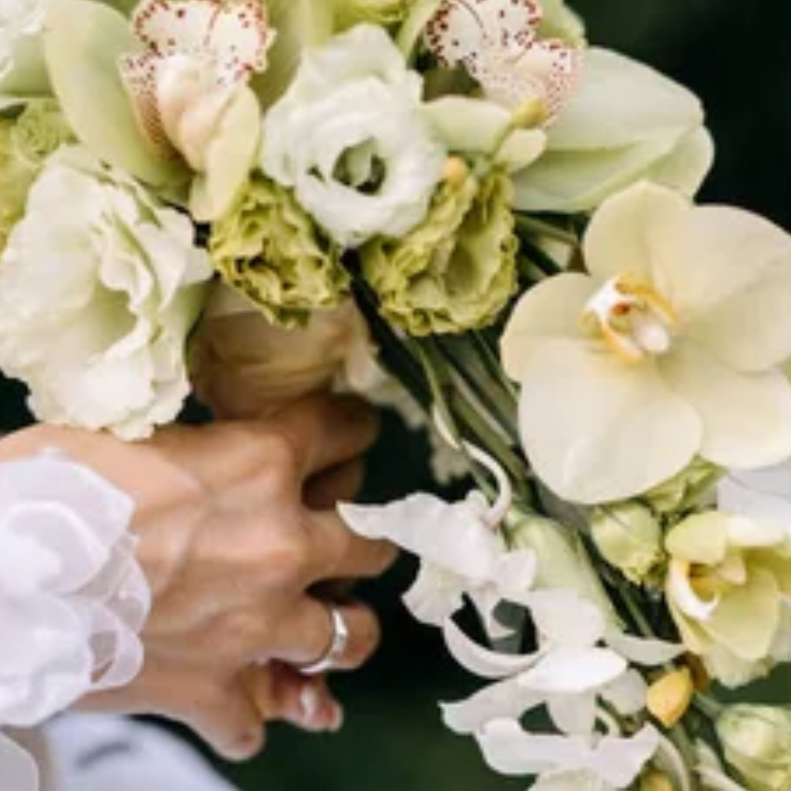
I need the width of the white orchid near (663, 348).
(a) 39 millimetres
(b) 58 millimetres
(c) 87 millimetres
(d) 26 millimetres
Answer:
c
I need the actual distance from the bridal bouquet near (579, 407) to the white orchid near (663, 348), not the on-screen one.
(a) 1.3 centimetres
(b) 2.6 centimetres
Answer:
b
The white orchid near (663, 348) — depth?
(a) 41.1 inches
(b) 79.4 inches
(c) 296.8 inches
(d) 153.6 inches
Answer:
a
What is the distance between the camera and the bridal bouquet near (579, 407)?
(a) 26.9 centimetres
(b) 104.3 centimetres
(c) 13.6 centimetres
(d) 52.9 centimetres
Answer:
b
